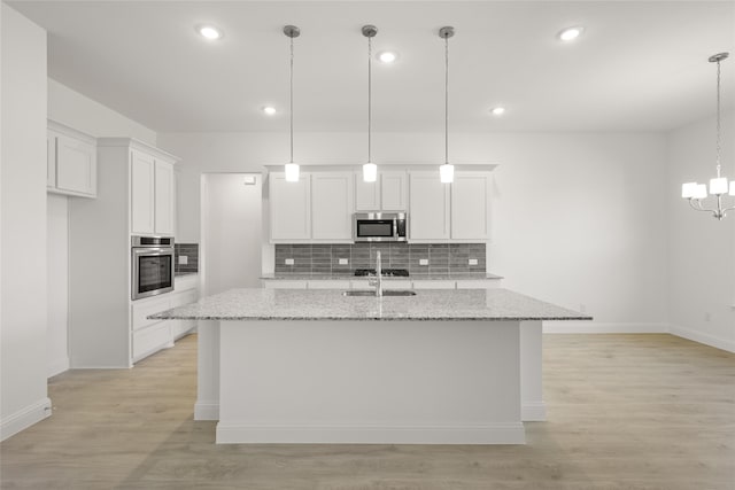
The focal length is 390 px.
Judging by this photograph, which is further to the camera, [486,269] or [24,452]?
[486,269]

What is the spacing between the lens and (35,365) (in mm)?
2801

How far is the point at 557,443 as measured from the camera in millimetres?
2516

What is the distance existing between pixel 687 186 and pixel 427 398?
3.37m

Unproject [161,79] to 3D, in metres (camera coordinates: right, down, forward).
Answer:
(-1.97, -1.58, 3.78)

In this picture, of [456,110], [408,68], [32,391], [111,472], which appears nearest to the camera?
[111,472]

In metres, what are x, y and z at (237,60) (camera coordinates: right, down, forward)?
(-1.11, -1.58, 3.37)

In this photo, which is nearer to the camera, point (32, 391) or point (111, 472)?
point (111, 472)

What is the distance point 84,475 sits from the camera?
2.17 meters

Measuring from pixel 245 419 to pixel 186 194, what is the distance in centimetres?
401

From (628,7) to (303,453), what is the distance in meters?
3.56

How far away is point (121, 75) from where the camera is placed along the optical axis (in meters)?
3.68

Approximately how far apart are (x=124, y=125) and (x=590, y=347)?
21.0ft

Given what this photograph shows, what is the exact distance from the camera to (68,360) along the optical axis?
402cm

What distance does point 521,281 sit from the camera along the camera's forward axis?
5.64m

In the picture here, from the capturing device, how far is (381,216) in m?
5.17

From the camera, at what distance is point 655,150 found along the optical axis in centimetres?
566

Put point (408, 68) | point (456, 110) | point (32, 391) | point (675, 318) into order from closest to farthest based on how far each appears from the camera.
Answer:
1. point (32, 391)
2. point (408, 68)
3. point (456, 110)
4. point (675, 318)

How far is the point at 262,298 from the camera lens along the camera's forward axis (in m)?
2.84

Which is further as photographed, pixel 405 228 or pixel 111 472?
pixel 405 228

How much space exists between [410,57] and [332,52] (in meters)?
0.66

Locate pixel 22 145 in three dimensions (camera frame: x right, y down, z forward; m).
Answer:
(-2.36, -0.68, 2.70)

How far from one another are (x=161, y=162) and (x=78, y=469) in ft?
11.3
